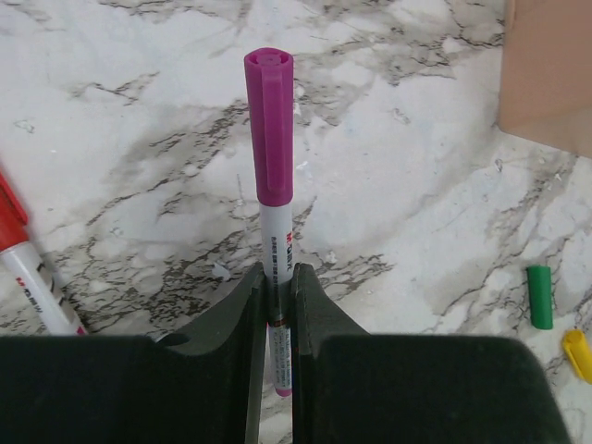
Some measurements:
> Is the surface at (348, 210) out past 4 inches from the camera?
Yes.
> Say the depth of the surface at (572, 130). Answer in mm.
It's about 217 millimetres away.
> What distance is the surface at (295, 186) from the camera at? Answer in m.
That's 0.177 metres.
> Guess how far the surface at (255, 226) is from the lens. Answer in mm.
Looks like 169 millimetres.
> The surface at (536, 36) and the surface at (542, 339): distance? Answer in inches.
Estimated: 7.5 inches.
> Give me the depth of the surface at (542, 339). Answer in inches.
9.5 inches, roughly.
